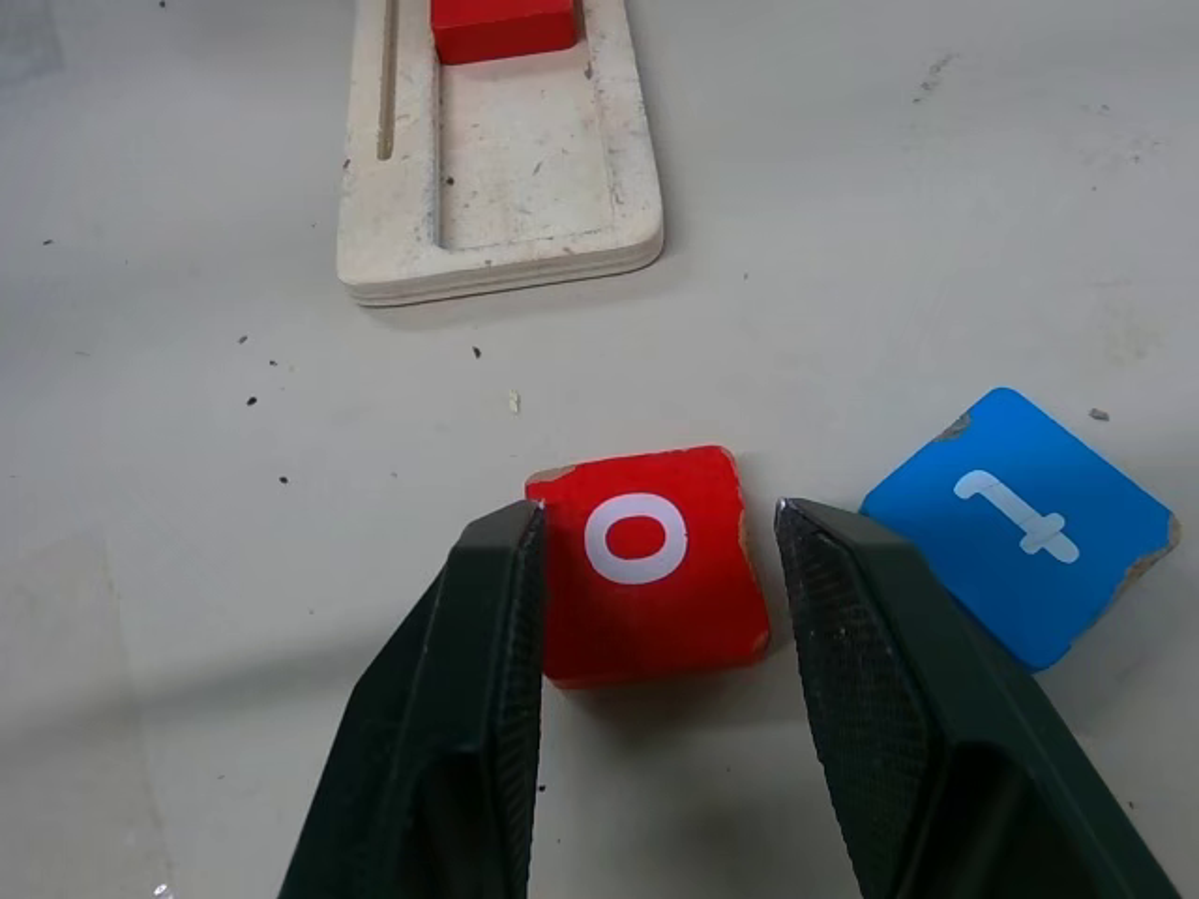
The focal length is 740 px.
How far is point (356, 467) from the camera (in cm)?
13.3
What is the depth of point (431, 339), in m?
0.14
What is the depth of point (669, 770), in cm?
10.5
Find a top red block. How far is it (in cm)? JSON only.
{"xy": [473, 29], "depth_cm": 16.7}
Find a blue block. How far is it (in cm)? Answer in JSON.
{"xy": [1035, 532], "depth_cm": 10.6}
